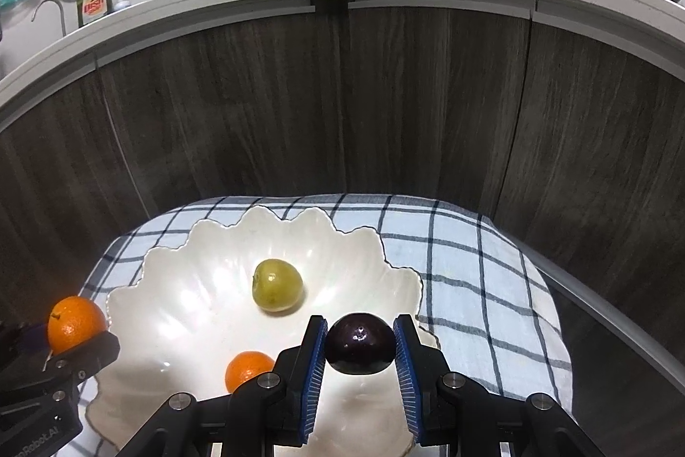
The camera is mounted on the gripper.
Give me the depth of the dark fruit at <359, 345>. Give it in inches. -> 4.2 inches
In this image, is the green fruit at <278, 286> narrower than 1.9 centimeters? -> no
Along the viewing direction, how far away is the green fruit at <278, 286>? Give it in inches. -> 9.8 inches
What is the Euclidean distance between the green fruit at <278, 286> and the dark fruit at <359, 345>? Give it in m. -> 0.159 meters
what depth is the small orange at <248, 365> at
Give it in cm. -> 18.9 centimeters
